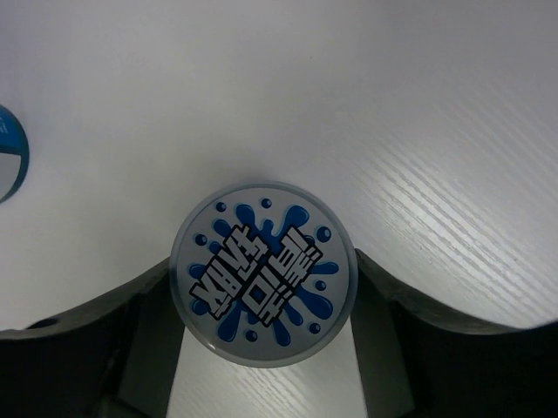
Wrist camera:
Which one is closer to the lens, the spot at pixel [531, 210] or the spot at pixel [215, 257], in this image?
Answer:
spot at pixel [215, 257]
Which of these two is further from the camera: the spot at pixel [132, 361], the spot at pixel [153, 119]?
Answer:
spot at pixel [153, 119]
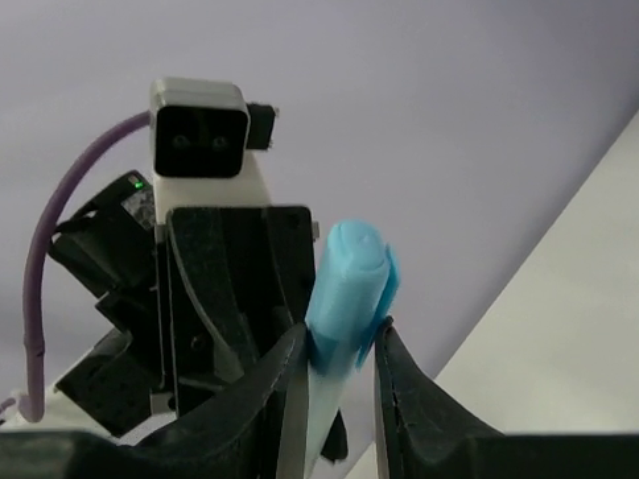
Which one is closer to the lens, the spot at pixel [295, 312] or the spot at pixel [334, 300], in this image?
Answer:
spot at pixel [334, 300]
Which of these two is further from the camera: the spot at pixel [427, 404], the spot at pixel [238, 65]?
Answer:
spot at pixel [238, 65]
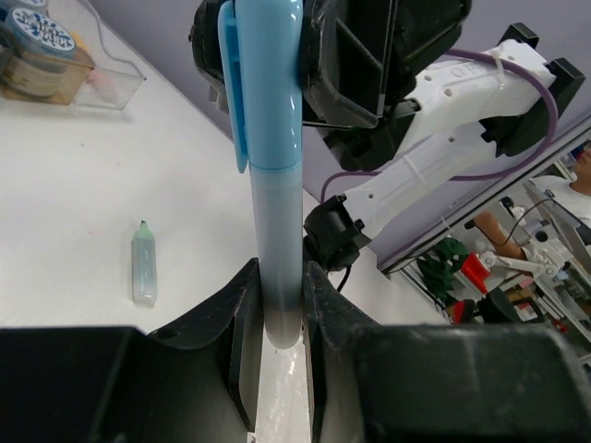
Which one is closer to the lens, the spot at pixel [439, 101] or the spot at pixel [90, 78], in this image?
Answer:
spot at pixel [439, 101]
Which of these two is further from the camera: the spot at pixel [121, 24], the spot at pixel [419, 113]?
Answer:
spot at pixel [121, 24]
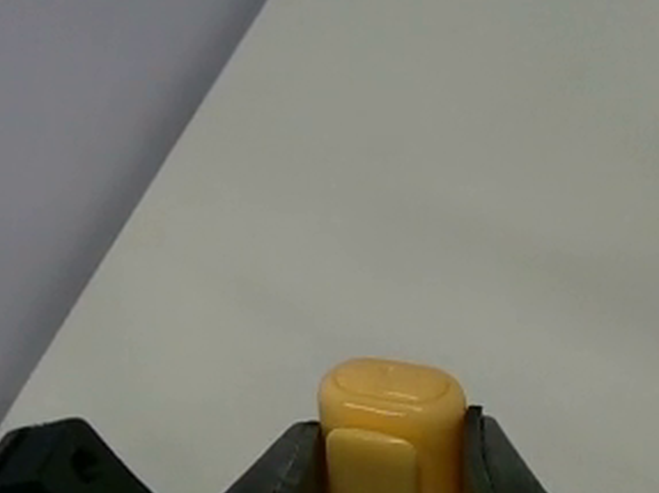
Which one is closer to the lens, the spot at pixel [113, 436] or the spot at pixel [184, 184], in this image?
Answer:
spot at pixel [113, 436]
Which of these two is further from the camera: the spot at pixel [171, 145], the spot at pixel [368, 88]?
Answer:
spot at pixel [171, 145]
